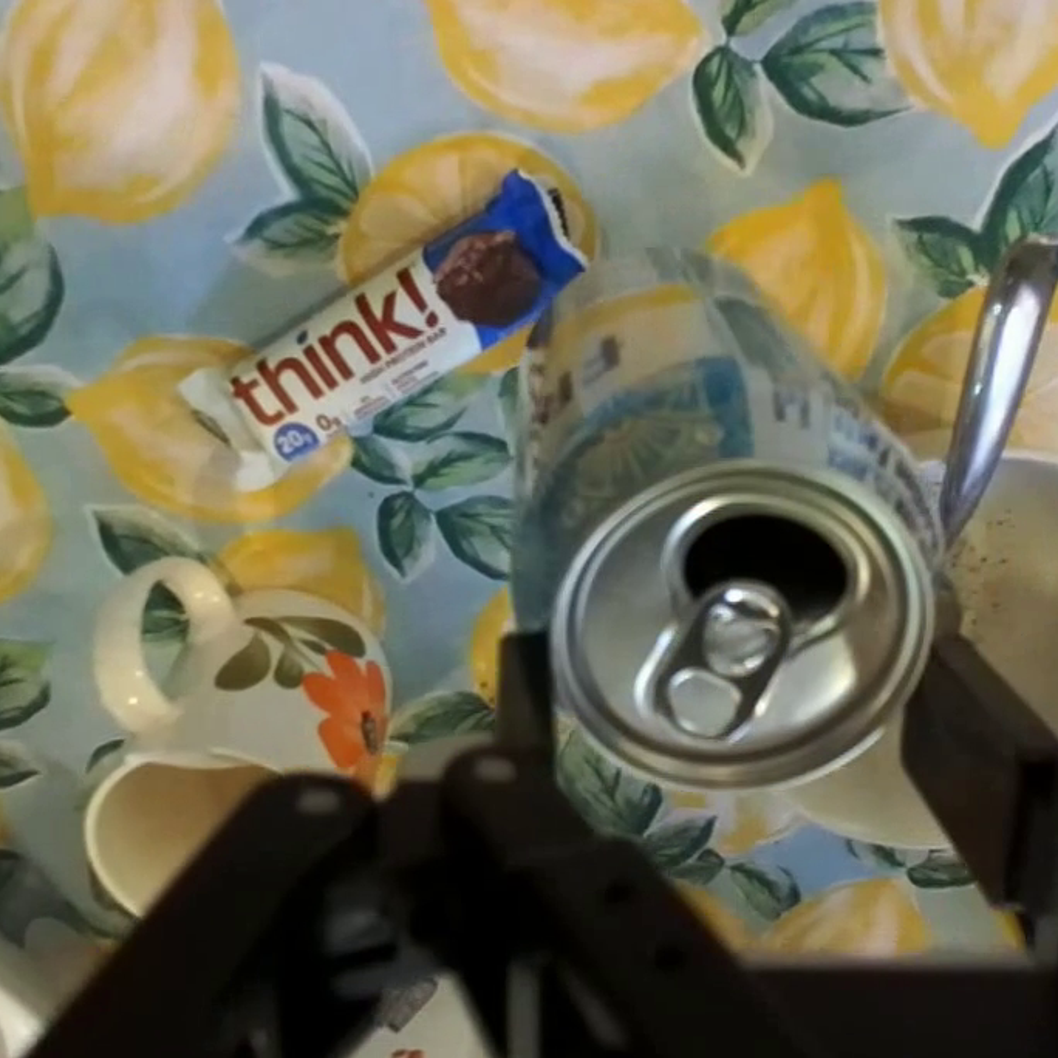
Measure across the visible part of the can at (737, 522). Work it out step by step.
True span ≈ 6.0 cm
Edge pixels: (518, 509), (938, 534)
Apparent span = √((938 - 518)² + (534 - 509)²) = 421 px
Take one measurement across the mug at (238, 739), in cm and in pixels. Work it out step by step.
True span ≈ 8.2 cm
Edge pixels: (130, 734), (383, 747)
Apparent span = √((383 - 130)² + (747 - 734)²) = 253 px
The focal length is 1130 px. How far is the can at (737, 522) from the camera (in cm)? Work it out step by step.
Depth = focal length · true span / apparent span = 1130 · 6.0 / 421 = 16.1 cm
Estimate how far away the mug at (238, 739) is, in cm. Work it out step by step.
Depth = focal length · true span / apparent span = 1130 · 8.2 / 253 = 36.6 cm
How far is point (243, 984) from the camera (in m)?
0.090
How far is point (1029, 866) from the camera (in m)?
0.132
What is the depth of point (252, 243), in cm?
36.0
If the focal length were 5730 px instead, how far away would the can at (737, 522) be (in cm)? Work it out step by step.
Depth = focal length · true span / apparent span = 5730 · 6.0 / 421 = 81.7 cm
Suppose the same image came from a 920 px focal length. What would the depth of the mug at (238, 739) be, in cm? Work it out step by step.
Depth = focal length · true span / apparent span = 920 · 8.2 / 253 = 29.8 cm
